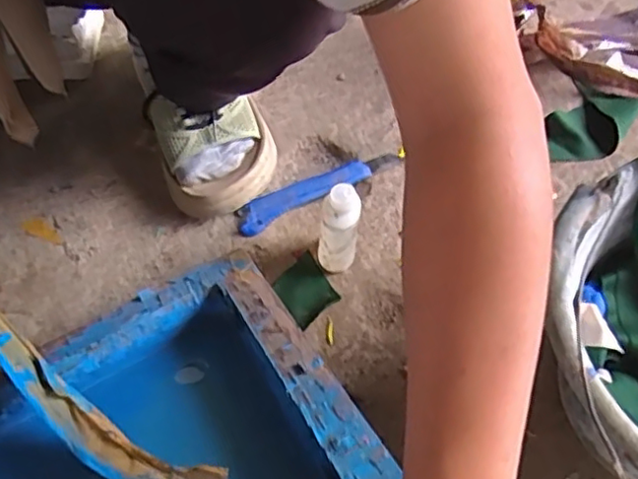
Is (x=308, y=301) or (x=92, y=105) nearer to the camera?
(x=308, y=301)

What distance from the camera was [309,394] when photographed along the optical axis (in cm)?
38.2

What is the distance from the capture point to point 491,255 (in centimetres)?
25.0

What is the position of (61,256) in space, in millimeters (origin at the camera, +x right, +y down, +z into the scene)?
(-229, 15, 559)

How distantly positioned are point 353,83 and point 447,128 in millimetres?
426

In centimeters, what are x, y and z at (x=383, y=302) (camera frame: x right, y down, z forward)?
(5.5, 5.3, 53.5)

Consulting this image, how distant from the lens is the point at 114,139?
0.639m

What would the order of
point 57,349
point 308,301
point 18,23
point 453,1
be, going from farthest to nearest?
1. point 308,301
2. point 57,349
3. point 18,23
4. point 453,1

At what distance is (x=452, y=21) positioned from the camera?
0.775 feet

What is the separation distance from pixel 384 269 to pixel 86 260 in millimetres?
264

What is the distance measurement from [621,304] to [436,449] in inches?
9.96

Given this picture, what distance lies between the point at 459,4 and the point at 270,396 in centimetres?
28.6

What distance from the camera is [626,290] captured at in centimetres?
43.7

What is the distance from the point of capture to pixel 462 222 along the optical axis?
254 mm

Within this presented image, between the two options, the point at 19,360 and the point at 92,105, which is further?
the point at 92,105

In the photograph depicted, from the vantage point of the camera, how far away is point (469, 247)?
0.252 meters

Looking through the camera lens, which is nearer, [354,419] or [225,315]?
[354,419]

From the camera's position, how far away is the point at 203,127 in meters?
0.560

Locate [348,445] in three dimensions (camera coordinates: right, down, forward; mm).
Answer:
(16, 114, 348)

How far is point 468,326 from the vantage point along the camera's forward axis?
25.0cm

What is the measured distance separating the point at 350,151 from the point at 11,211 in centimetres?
32.4

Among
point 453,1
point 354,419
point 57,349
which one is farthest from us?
point 57,349

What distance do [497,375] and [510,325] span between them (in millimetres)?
20
